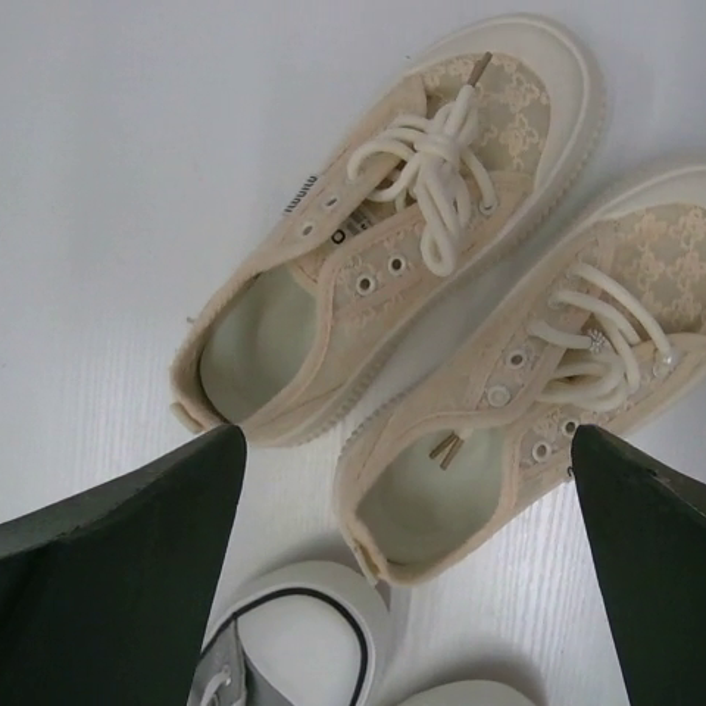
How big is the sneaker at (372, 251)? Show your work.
Real size: about 22.4 cm
Edge pixels: (200, 430), (576, 40)
Size in pixels = sqrt((576 - 200)^2 + (430 - 40)^2) = 542 px
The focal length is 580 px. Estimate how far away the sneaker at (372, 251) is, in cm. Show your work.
Distance from the camera = focal length * real size / size in pixels = 580 * 22.4 / 542 = 24.0 cm
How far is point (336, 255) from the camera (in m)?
0.223
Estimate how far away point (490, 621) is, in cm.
30.8
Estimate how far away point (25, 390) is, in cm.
33.2
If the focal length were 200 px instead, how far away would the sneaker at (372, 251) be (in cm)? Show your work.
Distance from the camera = focal length * real size / size in pixels = 200 * 22.4 / 542 = 8.3 cm
